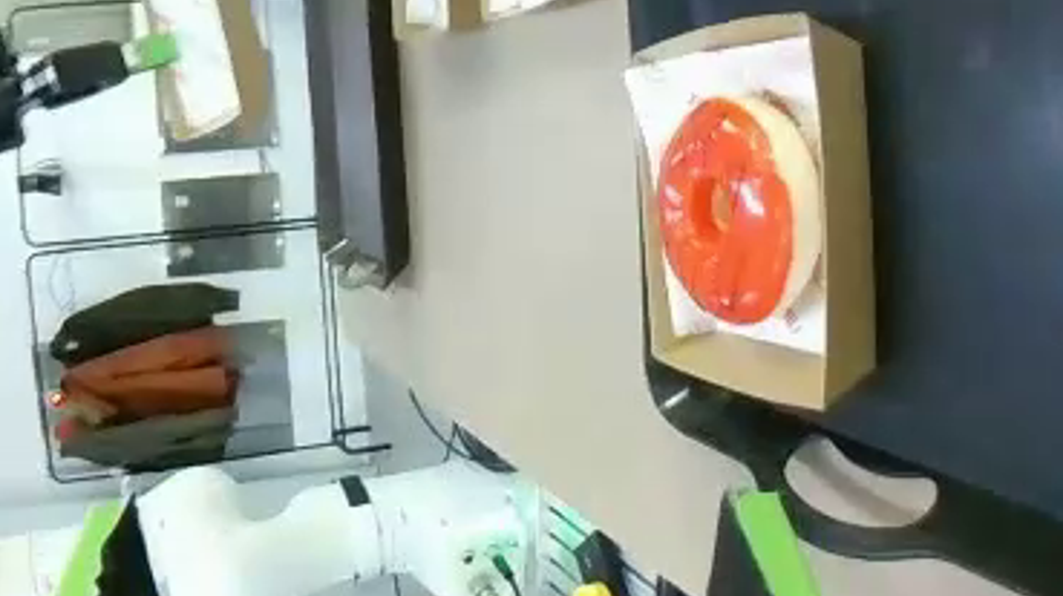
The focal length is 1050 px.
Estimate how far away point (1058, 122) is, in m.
0.279
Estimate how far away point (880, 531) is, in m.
0.342
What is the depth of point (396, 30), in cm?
92.6
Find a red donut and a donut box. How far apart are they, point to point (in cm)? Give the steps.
Red donut: at (736, 185), depth ≈ 40.0 cm
Donut box: at (767, 84), depth ≈ 38.3 cm
Gap in the image plane ≈ 3.9 cm
Depth gap = 40.0 − 38.3 = 1.7 cm
Total distance = √(gap in the image plane² + depth gap²) = √(3.9² + 1.7²) = 4.3 cm
